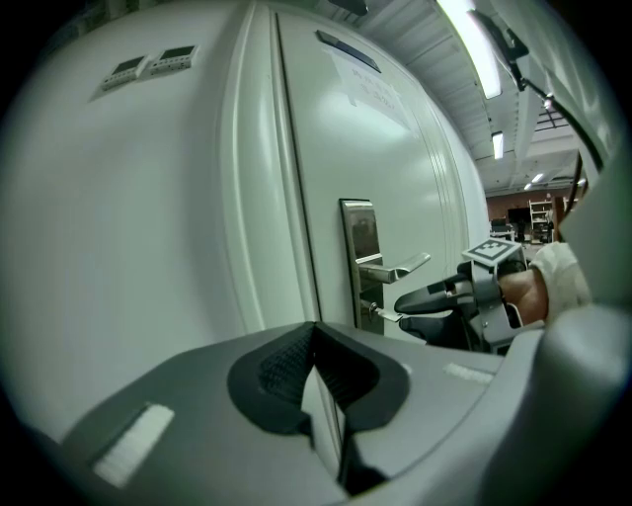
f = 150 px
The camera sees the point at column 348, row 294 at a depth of 9.2 inches.
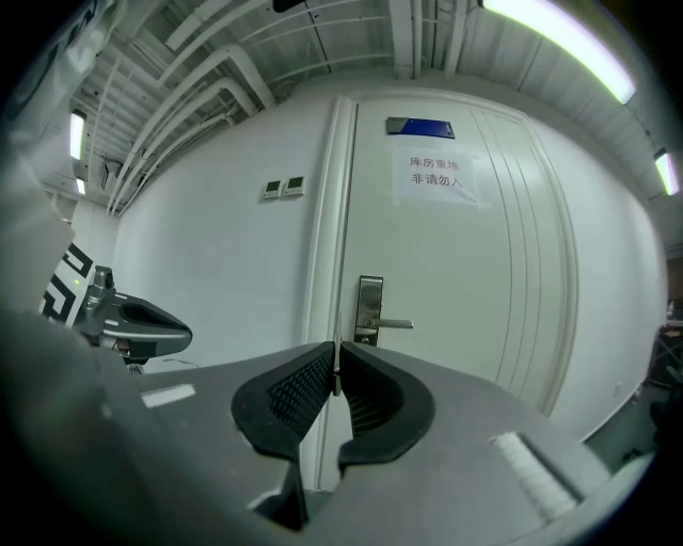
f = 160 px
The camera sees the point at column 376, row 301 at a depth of 17.8 inches.
